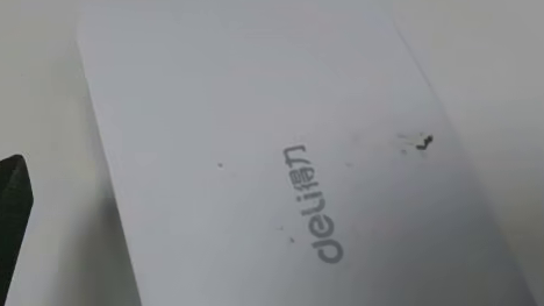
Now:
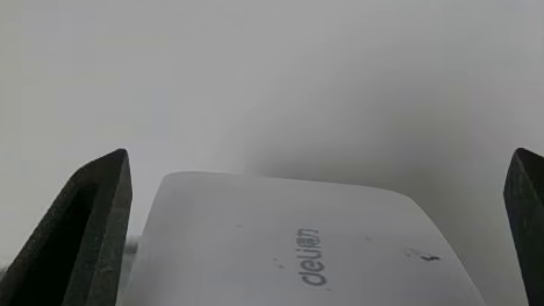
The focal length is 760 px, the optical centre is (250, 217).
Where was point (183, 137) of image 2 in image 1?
out of view
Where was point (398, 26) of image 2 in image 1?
out of view
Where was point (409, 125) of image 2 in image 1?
out of view
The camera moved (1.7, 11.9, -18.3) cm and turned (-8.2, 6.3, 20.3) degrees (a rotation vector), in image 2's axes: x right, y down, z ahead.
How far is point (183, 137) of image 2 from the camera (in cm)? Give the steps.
Match in image 1: out of view, so can't triangulate
Estimated depth ~ 32.2 cm
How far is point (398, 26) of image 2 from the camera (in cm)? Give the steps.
Match in image 1: out of view, so can't triangulate
Estimated depth ~ 34.8 cm
